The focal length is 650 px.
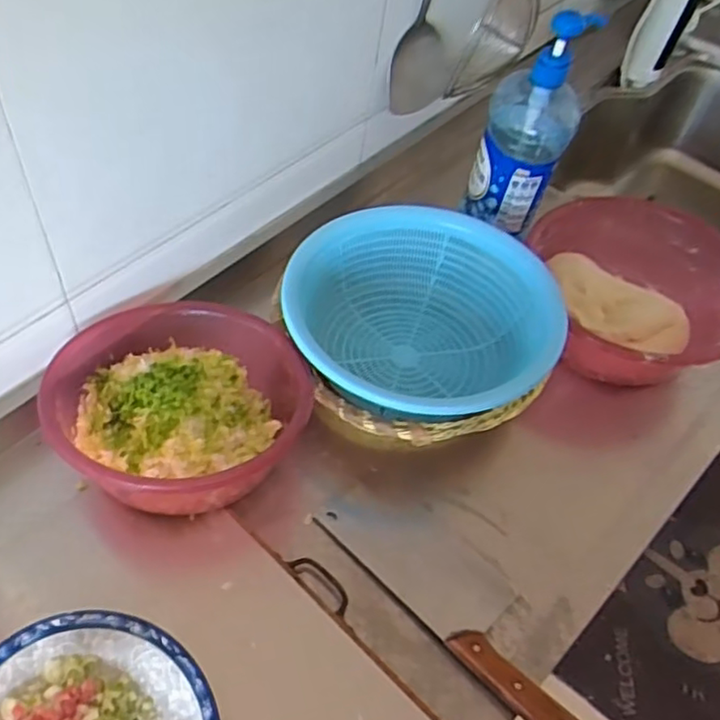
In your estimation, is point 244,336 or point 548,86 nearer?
point 244,336

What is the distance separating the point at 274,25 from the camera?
2.354 ft

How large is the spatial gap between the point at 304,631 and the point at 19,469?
0.34 meters

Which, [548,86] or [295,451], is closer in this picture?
[295,451]

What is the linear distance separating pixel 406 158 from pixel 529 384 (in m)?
0.48

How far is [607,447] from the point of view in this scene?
758mm

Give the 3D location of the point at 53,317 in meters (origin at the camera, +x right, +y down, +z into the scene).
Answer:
(-0.305, -0.042, 0.623)

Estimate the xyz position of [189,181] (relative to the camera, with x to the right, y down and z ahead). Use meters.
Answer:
(-0.186, -0.189, 0.712)

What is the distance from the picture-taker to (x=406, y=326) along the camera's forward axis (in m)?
0.80

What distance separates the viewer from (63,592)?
539 millimetres

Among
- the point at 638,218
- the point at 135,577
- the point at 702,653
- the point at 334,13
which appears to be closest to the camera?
the point at 135,577

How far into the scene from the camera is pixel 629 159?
138.3 cm

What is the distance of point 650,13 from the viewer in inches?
45.72

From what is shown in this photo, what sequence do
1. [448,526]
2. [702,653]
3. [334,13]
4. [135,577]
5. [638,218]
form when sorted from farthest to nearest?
[702,653]
[638,218]
[334,13]
[448,526]
[135,577]

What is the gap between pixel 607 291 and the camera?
2.716 feet

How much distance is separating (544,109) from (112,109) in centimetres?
47.1

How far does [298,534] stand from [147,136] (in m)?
0.41

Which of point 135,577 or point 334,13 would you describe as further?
point 334,13

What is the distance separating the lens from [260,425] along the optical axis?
2.150ft

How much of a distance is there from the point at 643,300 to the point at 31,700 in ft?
2.50

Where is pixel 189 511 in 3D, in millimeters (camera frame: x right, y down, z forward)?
(-157, 138, 566)

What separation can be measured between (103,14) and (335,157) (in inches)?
14.41

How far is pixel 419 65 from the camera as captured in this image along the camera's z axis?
2.828 ft
